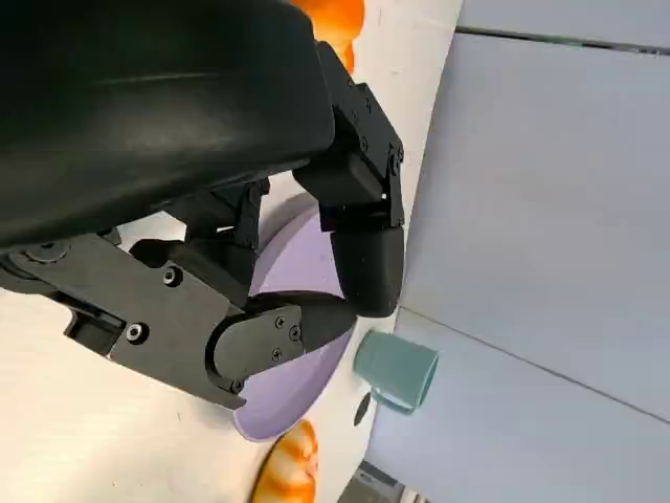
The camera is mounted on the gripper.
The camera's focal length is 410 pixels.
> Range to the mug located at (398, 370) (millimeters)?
528 mm
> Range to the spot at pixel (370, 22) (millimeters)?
316 mm
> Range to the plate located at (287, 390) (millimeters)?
372 mm
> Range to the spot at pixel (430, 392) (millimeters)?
698 mm
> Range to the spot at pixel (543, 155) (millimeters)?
477 mm
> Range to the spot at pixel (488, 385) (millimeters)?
628 mm
